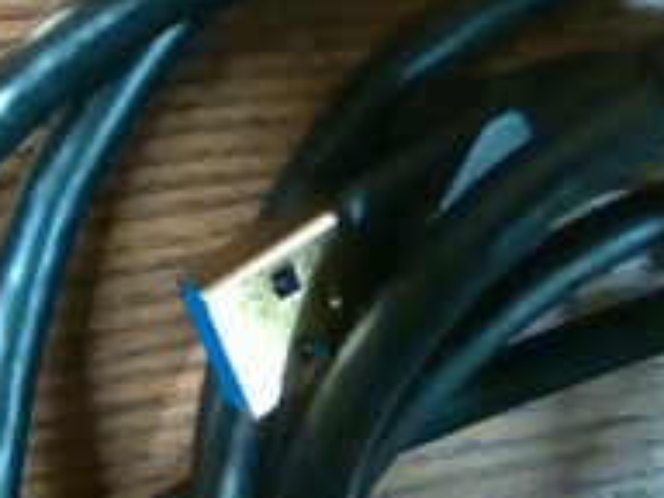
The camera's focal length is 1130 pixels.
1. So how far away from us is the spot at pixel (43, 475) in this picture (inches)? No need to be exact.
around 4 in
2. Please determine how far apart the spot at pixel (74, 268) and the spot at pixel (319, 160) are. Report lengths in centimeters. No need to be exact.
around 2 cm
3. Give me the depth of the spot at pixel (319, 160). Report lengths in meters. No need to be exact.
around 0.09 m
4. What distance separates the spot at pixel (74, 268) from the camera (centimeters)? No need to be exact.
around 10 cm
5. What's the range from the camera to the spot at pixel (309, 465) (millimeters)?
around 83 mm
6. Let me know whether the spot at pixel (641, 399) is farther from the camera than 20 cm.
no
